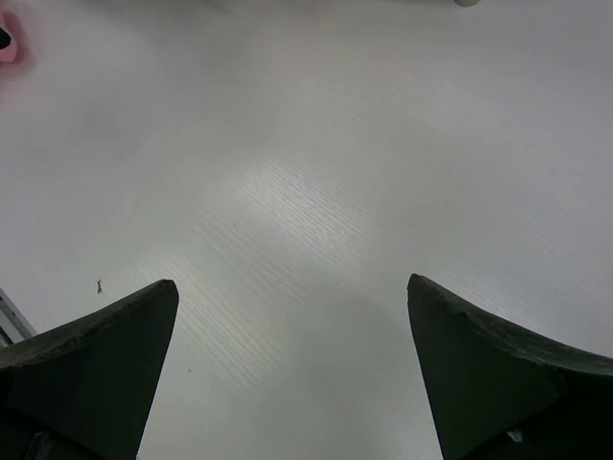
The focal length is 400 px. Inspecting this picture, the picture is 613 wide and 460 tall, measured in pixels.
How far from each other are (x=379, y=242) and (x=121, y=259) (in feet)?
0.739

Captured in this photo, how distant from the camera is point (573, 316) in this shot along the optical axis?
26.7cm

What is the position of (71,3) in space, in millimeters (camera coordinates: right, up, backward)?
(-257, 248, -435)

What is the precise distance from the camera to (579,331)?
0.866 feet

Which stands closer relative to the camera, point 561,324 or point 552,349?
point 552,349

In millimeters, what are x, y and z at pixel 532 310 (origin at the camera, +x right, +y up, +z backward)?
(155, -55, -273)

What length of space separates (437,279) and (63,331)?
0.250m

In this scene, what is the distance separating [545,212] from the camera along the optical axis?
0.285 metres

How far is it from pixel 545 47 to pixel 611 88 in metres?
0.057

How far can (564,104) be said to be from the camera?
29.8 centimetres

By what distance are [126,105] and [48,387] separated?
14.58 inches

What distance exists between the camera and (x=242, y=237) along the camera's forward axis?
13.05 inches

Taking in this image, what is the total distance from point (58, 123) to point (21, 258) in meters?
0.140

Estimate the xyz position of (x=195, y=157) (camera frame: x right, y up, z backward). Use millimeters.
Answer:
(-100, 65, -358)

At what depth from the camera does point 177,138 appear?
0.367 m

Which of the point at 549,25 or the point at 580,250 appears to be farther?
the point at 549,25

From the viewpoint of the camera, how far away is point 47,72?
1.382 ft

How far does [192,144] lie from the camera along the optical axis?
0.362m

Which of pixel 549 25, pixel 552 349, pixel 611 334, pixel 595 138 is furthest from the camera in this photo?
pixel 549 25

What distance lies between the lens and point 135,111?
0.384m

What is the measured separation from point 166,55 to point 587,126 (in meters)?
0.368

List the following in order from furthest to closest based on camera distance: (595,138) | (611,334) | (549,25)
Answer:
(549,25)
(595,138)
(611,334)

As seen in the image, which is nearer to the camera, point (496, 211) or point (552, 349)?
point (552, 349)
